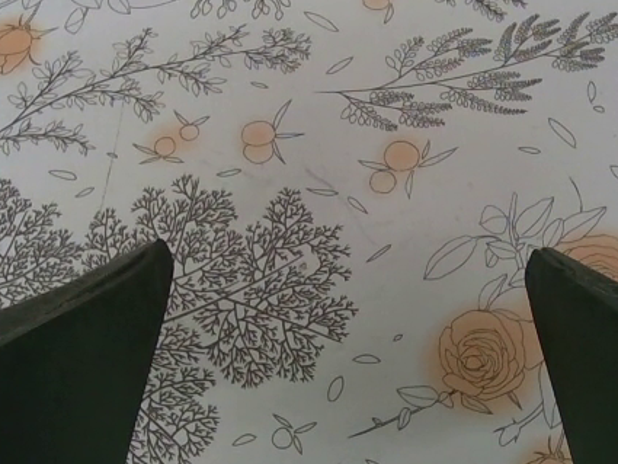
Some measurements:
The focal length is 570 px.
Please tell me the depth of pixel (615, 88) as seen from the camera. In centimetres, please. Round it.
Pixel (615, 88) sits about 19 cm away.
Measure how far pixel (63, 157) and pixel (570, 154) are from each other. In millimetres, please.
It comes to 167 mm.
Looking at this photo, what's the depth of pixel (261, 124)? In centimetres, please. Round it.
Looks like 19 cm.
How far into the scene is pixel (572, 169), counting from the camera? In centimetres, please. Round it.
Estimated at 18 cm.
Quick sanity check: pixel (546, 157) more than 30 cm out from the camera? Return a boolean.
False
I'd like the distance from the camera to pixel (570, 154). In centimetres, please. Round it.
I'd say 18 cm.
